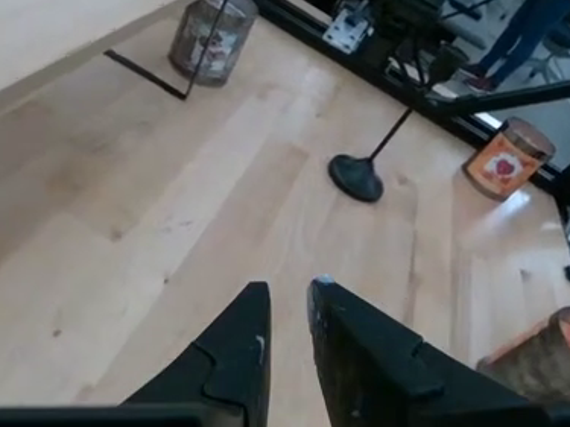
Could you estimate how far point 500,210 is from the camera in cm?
68.8

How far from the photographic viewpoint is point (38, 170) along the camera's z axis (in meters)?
0.361

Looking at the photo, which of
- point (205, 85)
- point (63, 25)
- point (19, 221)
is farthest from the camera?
point (205, 85)

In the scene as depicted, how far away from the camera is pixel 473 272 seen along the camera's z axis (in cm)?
55.2

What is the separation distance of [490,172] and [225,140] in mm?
385

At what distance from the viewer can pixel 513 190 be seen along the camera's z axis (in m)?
0.698

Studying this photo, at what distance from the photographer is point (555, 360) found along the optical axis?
37.9 centimetres

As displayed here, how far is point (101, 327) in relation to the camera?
0.992ft

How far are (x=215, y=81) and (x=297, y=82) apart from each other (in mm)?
146

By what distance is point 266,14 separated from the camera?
77.3 cm

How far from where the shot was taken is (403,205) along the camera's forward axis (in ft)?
1.899

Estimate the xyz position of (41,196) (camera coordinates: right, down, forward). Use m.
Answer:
(-0.179, -0.012, 0.346)

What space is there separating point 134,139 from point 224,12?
168 mm

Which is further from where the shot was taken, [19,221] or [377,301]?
[377,301]

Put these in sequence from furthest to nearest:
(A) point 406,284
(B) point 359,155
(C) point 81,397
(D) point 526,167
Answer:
1. (D) point 526,167
2. (B) point 359,155
3. (A) point 406,284
4. (C) point 81,397

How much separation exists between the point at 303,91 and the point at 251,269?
33.5cm

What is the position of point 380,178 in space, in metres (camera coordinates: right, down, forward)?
(0.112, -0.042, 0.596)

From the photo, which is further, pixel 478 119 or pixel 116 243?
pixel 478 119

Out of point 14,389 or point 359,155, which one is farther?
point 359,155

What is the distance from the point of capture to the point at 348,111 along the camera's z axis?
68.0cm

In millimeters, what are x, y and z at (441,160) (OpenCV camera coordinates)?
(218, -75, 713)

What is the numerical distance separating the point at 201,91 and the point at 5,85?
0.356m

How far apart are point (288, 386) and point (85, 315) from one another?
144mm
